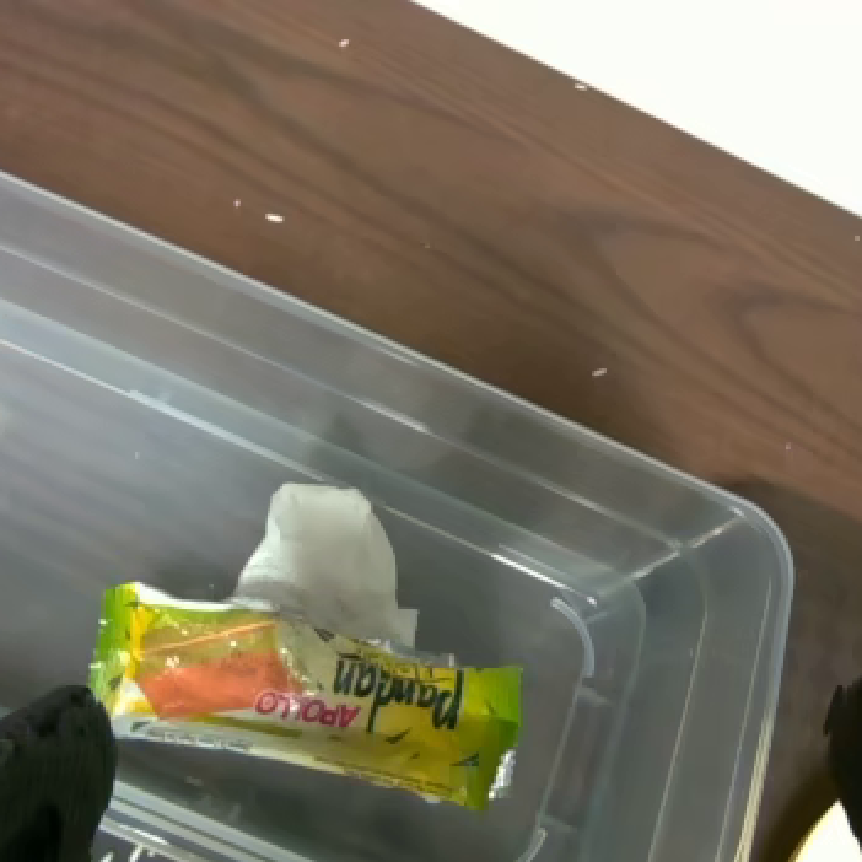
### What's the biggest dimension of the wrapper at <217, 674> (centimetres)?
13.7

### How wide do my fingers need to spread to hold the wrapper at <217, 674> (centimetres)?
4.2

### If I'm looking through this camera, how far away is the wrapper at <217, 674> (centimetres)?
24.8

